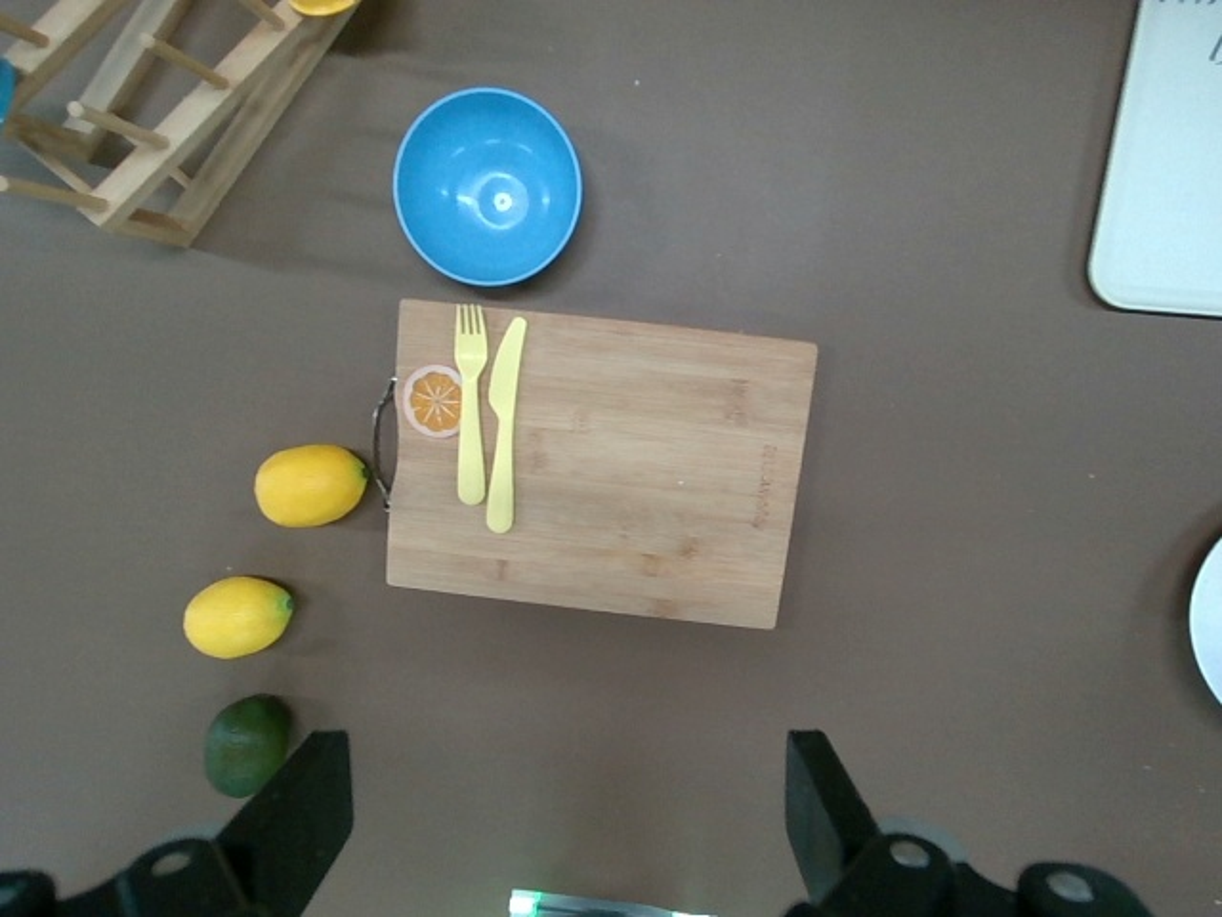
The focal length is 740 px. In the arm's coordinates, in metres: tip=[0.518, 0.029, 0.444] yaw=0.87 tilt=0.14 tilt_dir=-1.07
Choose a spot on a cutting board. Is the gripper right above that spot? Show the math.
Cutting board: pixel (659, 430)
Spot straight below the gripper: (631, 427)
Gap right in the picture ≈ 0.023 m
Gap up in the picture ≈ -0.003 m
Picture right, in the arm's axes = (cos(yaw), sin(yaw)) = (cos(0.87), sin(0.87)) = (0.645, 0.764)
Picture up, in the arm's axes = (-sin(yaw), cos(yaw)) = (-0.764, 0.645)
Move = gap right × picture right + gap up × picture up = 0.023 × (0.645, 0.764) + (-0.003) × (-0.764, 0.645) = (0.017, 0.016) m
Goal = tip + move = (0.518, 0.029) + (0.017, 0.016) = (0.535, 0.045) m
Length of the move = √(0.017² + 0.016²) = 0.023 m
Lined up (within 0.02 m)? 0.023 ≥ 0.02, so no
